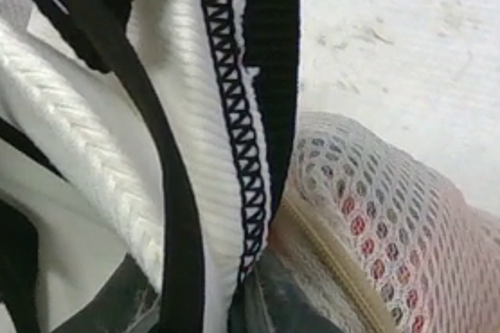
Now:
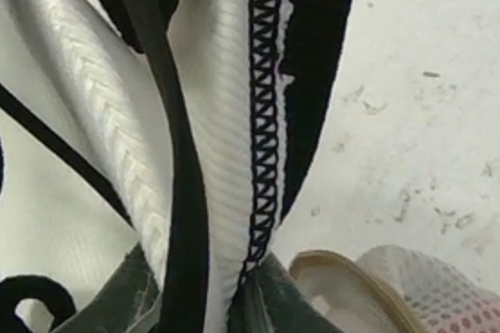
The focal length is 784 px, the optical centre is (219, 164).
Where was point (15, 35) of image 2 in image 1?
moved
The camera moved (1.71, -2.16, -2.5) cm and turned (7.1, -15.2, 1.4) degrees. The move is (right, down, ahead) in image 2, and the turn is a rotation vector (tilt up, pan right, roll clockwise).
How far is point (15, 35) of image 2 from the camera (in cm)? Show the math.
In image 1: it moved, so can't triangulate
Estimated depth ≈ 12.8 cm
